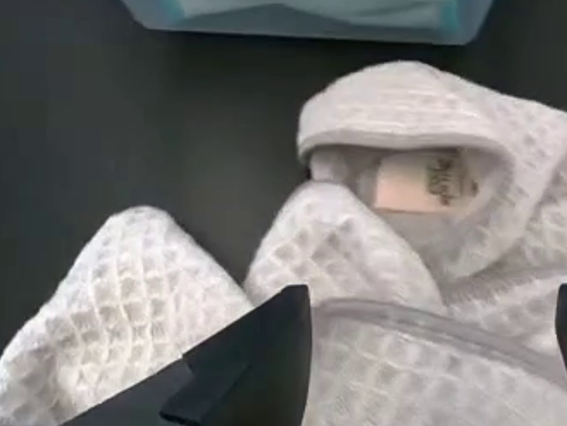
How much extra distance from the camera does pixel (130, 28) have compared with pixel (478, 9) (centimeters)? No need to be exact.
4
If I'm looking through this camera, how far away is pixel (454, 202) (centimeters)? No need to be exact.
17
What's the depth to pixel (290, 392) (centimeters)? No need to be exact.
9
From where the camera sits, does pixel (242, 394) lie nearer than pixel (2, 418)? Answer yes or no.
Yes.
Could you estimate how far pixel (73, 392) is from the camera (centimeters)? No need to be exact.
16
Could you work out the distance between pixel (242, 394) and pixel (290, 392) (centimeters)? No need to be exact.
2
